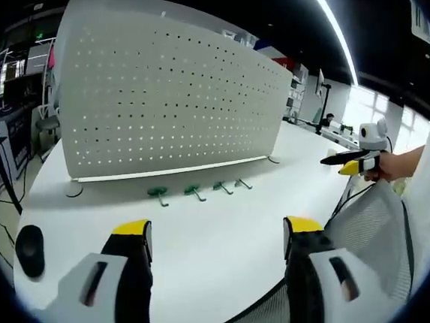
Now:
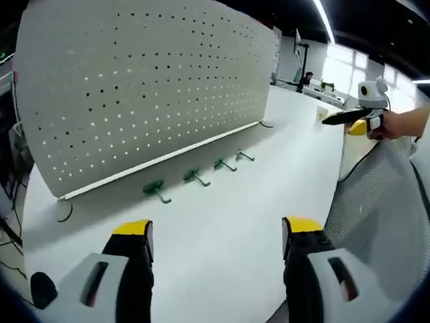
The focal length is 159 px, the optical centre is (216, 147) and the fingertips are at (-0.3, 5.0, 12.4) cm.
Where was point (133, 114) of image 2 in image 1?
[153, 128]
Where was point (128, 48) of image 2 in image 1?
[158, 72]
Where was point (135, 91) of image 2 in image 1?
[158, 109]
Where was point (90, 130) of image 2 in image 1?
[115, 132]
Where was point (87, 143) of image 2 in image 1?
[110, 142]
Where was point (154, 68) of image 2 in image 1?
[178, 94]
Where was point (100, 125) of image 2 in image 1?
[124, 131]
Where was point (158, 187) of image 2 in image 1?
[161, 193]
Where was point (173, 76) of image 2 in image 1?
[192, 103]
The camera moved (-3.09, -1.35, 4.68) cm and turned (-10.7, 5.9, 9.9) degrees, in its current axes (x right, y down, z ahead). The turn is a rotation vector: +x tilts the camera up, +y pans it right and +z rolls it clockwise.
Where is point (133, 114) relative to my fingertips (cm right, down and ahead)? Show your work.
Same point in image 1: (153, 128)
Lens distortion: too large to triangulate
Depth ≈ 26.1 cm
Right of the camera ≈ -15.2 cm
Down from the camera ≈ -6.0 cm
From the fingertips = (right, down, depth) − fingertips = (-15.2, -6.0, 26.1) − (-0.3, 5.0, 12.4) = (-14.9, -11.0, 13.7) cm
Between the fingers? no
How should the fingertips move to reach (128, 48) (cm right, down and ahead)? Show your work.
Same point in image 1: (158, 72)
Lens distortion: too large to triangulate
Depth ≈ 19.6 cm
Right of the camera ≈ -14.5 cm
Down from the camera ≈ -16.3 cm
From the fingertips = (right, down, depth) − fingertips = (-14.5, -16.3, 19.6) − (-0.3, 5.0, 12.4) = (-14.2, -21.3, 7.2) cm
Between the fingers? no
